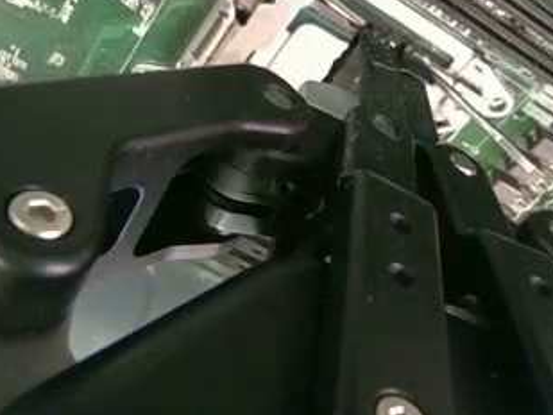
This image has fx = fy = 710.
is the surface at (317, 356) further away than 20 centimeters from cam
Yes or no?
No.
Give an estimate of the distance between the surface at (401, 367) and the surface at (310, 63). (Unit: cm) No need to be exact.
14 centimeters.
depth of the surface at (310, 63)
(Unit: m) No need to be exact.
0.20 meters.
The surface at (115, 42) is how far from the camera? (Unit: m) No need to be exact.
0.21 meters.
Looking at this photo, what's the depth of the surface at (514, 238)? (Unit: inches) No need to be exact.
4 inches.
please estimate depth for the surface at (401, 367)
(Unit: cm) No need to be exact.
7 centimeters.
